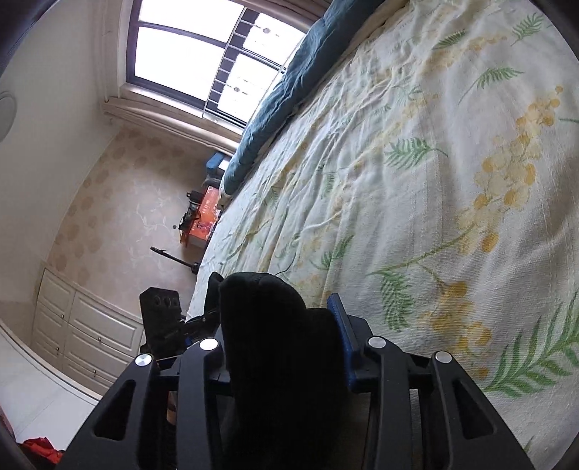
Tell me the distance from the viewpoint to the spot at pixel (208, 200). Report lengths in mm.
about 2064 mm
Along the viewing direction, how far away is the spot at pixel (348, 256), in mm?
about 149 mm
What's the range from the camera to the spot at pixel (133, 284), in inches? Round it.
about 73 in
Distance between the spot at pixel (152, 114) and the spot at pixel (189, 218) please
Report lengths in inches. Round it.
about 47 in
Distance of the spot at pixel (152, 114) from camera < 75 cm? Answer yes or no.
no
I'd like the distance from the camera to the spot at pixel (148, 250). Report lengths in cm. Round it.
about 201 cm
